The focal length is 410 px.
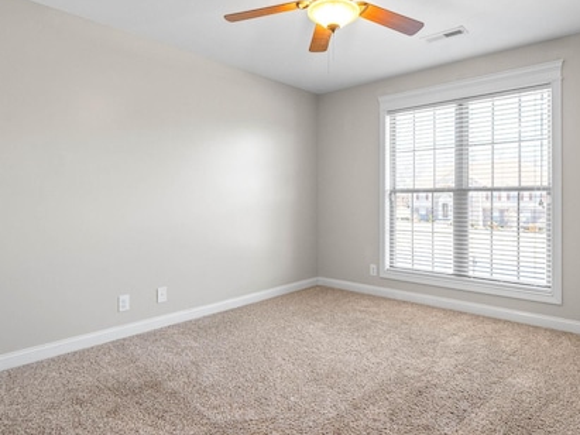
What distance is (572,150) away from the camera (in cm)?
325

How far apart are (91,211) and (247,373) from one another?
171cm

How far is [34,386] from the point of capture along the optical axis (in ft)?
8.63

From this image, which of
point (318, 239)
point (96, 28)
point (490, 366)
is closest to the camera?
point (490, 366)

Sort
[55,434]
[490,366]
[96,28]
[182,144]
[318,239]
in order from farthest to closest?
[318,239]
[182,144]
[96,28]
[490,366]
[55,434]

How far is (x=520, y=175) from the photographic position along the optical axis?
11.8 ft

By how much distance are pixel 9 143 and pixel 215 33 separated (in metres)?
1.68

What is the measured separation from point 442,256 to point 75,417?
3345mm

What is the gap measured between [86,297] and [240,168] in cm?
183

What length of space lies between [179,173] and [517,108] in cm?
311

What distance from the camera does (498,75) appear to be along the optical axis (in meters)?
3.61

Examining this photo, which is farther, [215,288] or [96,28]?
[215,288]

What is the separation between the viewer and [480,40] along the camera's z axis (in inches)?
132

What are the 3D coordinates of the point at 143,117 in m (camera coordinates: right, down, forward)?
(-1.22, -0.84, 3.51)

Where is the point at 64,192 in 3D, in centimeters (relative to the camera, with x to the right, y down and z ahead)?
(-163, -19, 311)

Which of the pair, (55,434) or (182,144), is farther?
(182,144)

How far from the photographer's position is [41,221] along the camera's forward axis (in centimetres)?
301

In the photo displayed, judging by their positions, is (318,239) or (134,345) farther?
(318,239)

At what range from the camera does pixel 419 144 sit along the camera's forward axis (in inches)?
170

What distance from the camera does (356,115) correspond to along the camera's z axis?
15.7ft

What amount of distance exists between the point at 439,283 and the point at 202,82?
3061 millimetres

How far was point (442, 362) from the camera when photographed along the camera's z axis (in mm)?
2812

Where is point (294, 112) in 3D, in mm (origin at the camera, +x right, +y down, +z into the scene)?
(61, -1258, 4861)
